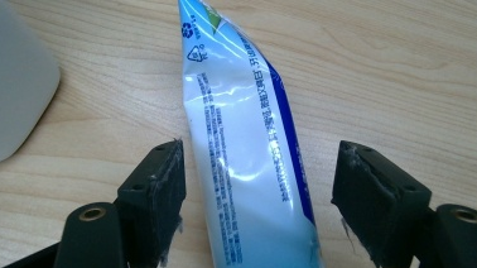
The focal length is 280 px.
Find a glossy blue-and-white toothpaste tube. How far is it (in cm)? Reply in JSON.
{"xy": [269, 266], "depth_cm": 9.6}
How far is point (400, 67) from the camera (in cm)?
16.1
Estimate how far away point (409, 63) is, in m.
0.162
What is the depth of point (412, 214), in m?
0.068
